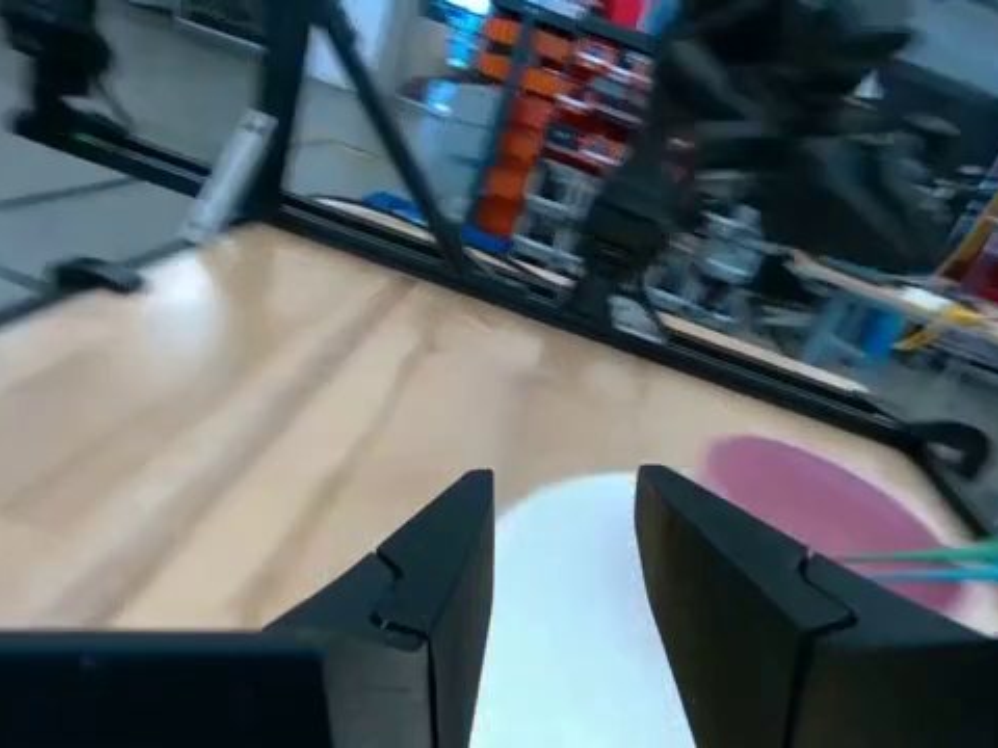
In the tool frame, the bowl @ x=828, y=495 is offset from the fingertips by 20.3 cm to the right, 16.8 cm down and 28.3 cm forward.
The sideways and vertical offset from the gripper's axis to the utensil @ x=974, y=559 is 24.0 cm to the right and 15.7 cm down.
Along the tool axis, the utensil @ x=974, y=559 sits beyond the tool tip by 19.8 cm.
